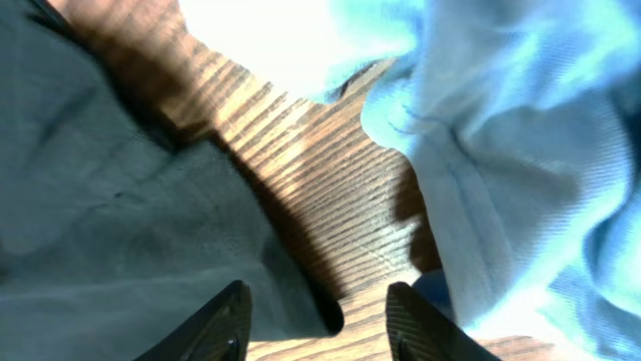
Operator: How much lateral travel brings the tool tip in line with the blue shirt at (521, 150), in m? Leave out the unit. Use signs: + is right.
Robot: 0.047
